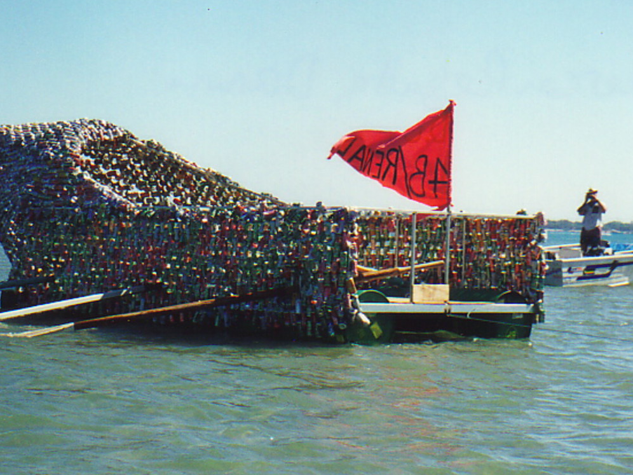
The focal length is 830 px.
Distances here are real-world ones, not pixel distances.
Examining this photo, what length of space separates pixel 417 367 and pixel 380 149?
144 inches

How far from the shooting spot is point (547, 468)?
7.67m

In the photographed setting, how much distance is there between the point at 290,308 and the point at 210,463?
22.4ft

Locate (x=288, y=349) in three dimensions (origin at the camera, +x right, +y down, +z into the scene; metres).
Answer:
(-0.46, 1.79, 13.21)

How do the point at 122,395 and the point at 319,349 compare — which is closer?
the point at 122,395

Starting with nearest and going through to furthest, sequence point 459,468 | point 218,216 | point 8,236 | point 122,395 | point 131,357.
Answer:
point 459,468 → point 122,395 → point 131,357 → point 218,216 → point 8,236

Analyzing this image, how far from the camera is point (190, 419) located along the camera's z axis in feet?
28.3

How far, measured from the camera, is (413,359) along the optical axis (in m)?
12.9

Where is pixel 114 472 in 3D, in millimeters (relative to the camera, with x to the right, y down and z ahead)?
(-1679, 1958, 6760)

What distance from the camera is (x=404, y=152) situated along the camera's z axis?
13.7 meters

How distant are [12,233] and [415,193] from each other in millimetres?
8957

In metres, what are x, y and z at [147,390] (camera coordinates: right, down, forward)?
(-2.05, 1.85, 9.86)

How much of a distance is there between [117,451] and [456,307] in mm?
8442

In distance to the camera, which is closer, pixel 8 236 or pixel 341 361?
pixel 341 361

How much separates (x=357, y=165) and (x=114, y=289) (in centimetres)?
534

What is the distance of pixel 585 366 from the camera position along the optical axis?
1382 cm

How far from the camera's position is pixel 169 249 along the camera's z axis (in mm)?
14939

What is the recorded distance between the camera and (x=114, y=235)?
15681 millimetres

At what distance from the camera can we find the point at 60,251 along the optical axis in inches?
653

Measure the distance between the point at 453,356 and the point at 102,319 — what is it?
5.81 metres

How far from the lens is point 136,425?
8.29 meters

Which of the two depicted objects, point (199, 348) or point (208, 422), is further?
point (199, 348)

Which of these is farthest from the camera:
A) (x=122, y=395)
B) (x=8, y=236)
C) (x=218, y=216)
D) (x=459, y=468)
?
(x=8, y=236)
